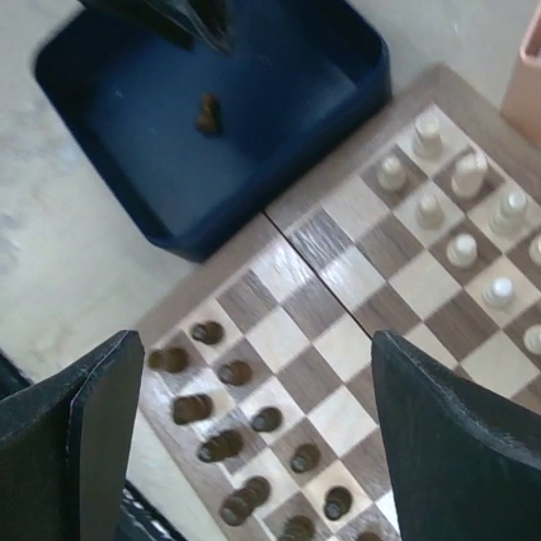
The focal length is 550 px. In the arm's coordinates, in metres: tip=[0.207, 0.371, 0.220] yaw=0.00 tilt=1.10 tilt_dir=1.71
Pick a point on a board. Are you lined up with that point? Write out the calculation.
Board: at (335, 272)
Going straight down, the gripper lands at: (346, 366)
Error right in the picture ≈ -0.004 m
Error up in the picture ≈ 0.056 m
Picture right, in the arm's axes = (cos(yaw), sin(yaw)) = (cos(0.00), sin(0.00)) = (1.000, 0.000)
Picture up, in the arm's axes = (-sin(yaw), cos(yaw)) = (0.000, 1.000)
Move = error right · picture right + error up · picture up = -0.004 · (1.000, 0.000) + 0.056 · (0.000, 1.000) = (-0.004, 0.056) m
Target = tip + move = (0.207, 0.371) + (-0.004, 0.056) = (0.203, 0.427) m
Length of the move = √((-0.004)² + 0.056²) = 0.056 m
Lined up (within 0.02 m)? 0.056 ≥ 0.02, so no
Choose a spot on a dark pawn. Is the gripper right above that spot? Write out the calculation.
Dark pawn: at (249, 497)
Going straight down, the gripper lands at: (346, 366)
Error right in the picture ≈ -0.050 m
Error up in the picture ≈ -0.070 m
Picture right, in the arm's axes = (cos(yaw), sin(yaw)) = (cos(0.00), sin(0.00)) = (1.000, 0.000)
Picture up, in the arm's axes = (-sin(yaw), cos(yaw)) = (0.000, 1.000)
Move = error right · picture right + error up · picture up = -0.050 · (1.000, 0.000) + (-0.070) · (0.000, 1.000) = (-0.050, -0.070) m
Target = tip + move = (0.207, 0.371) + (-0.050, -0.070) = (0.157, 0.301) m
Length of the move = √((-0.050)² + (-0.070)²) = 0.086 m
Lined up (within 0.02 m)? 0.086 ≥ 0.02, so no
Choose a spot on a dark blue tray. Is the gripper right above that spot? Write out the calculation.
Dark blue tray: at (297, 85)
Going straight down, the gripper lands at: (346, 366)
Error right in the picture ≈ -0.029 m
Error up in the picture ≈ 0.193 m
Picture right, in the arm's axes = (cos(yaw), sin(yaw)) = (cos(0.00), sin(0.00)) = (1.000, 0.000)
Picture up, in the arm's axes = (-sin(yaw), cos(yaw)) = (0.000, 1.000)
Move = error right · picture right + error up · picture up = -0.029 · (1.000, 0.000) + 0.193 · (0.000, 1.000) = (-0.029, 0.193) m
Target = tip + move = (0.207, 0.371) + (-0.029, 0.193) = (0.178, 0.564) m
Length of the move = √((-0.029)² + 0.193²) = 0.195 m
Lined up (within 0.02 m)? 0.195 ≥ 0.02, so no
